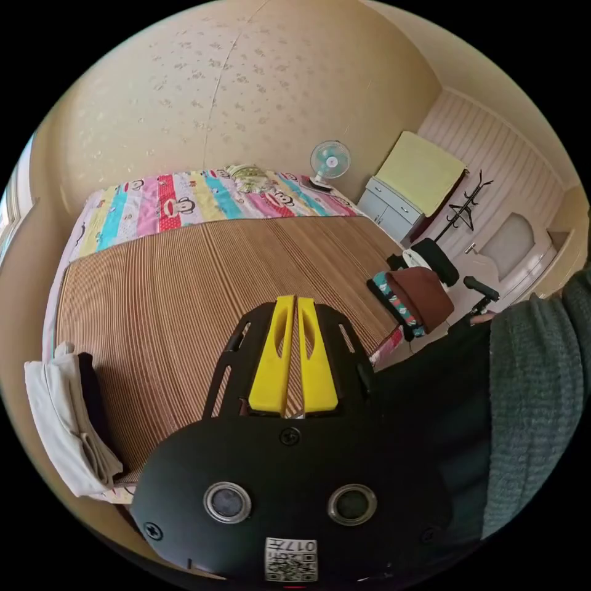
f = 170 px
Input: What's the camera-distance offset of point column 285, row 191 beyond point column 387, row 336?
Output: ~24.5 inches.
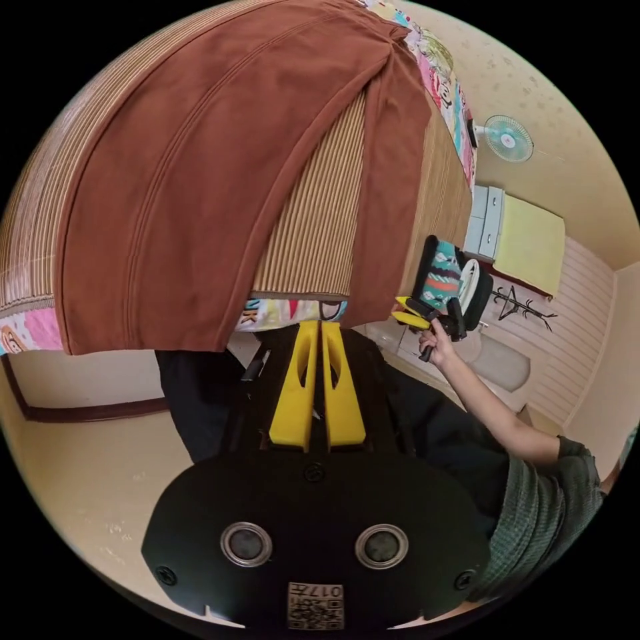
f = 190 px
Input: What's the camera-distance offset of point column 338, row 252 beyond point column 283, row 257?
Output: ~3.3 inches.
